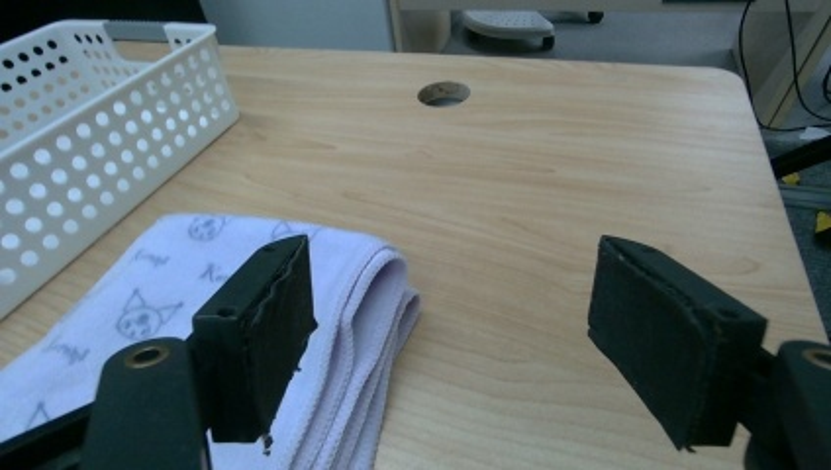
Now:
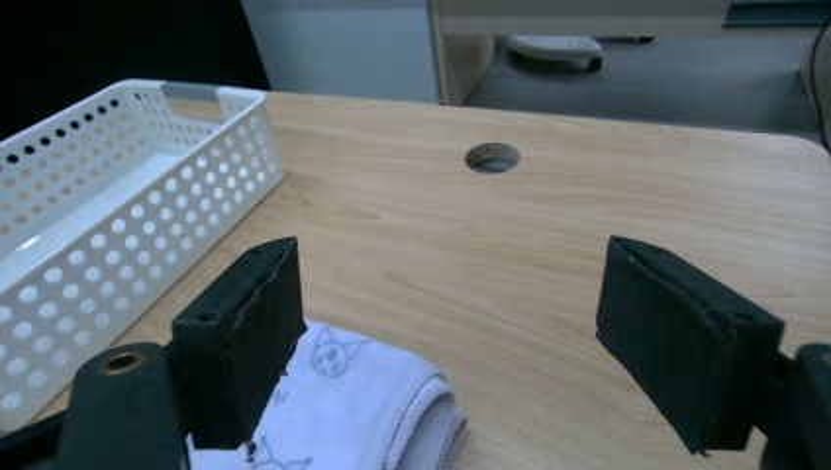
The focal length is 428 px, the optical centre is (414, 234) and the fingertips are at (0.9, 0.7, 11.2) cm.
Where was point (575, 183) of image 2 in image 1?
[521, 111]
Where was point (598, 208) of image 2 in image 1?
[543, 130]
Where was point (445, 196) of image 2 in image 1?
[399, 127]
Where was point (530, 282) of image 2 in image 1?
[479, 192]
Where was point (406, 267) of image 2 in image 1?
[361, 186]
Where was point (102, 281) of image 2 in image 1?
[47, 201]
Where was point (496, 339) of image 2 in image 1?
[448, 238]
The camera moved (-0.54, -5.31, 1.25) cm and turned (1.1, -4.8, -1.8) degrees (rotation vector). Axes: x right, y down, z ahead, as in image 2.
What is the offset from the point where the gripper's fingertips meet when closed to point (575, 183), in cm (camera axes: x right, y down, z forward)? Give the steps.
In image 1: (521, 111)
Lens distortion: small
Without the rotation = (521, 111) rotated by (-1.1, 4.8, 1.8) degrees = (563, 121)
Shift in y = 121 - 183 = -62 px
Pixels from centre = 121 - 234 = -113 px
Depth = (focal length * move down - pixels from centre * move ahead) / shift = (428 * (-5.31) - (-113) * 1.25) / (-62) = (-2272.68 - (-141.25)) / (-62) = -2131.43 / (-62) = 34.4 cm
Right of the camera = (x - centre x) * depth / focal length = (575 - 414) * 34.4 / 428 = 12.9 cm
Down from the camera = (y - centre y) * depth / focal length = (183 - 234) * 34.4 / 428 = -4.1 cm
Offset = (right, down, depth) - fingertips = (12.9, -4.1, 34.4) - (0.9, 0.7, 11.2) = (12.0, -4.8, 23.2) cm
Between the fingers? no
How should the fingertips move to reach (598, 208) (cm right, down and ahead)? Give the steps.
In image 1: (543, 130)
Lens distortion: small
Without the rotation = (543, 130) rotated by (-1.1, 4.8, 1.8) degrees = (586, 140)
Shift in y = 140 - 208 = -68 px
Pixels from centre = 140 - 234 = -94 px
Depth = (focal length * move down - pixels from centre * move ahead) / shift = (428 * (-5.31) - (-94) * 1.25) / (-68) = (-2272.68 - (-117.5)) / (-68) = -2155.18 / (-68) = 31.7 cm
Right of the camera = (x - centre x) * depth / focal length = (598 - 414) * 31.7 / 428 = 13.6 cm
Down from the camera = (y - centre y) * depth / focal length = (208 - 234) * 31.7 / 428 = -1.9 cm
Offset = (right, down, depth) - fingertips = (13.6, -1.9, 31.7) - (0.9, 0.7, 11.2) = (12.7, -2.6, 20.5) cm
Between the fingers? no
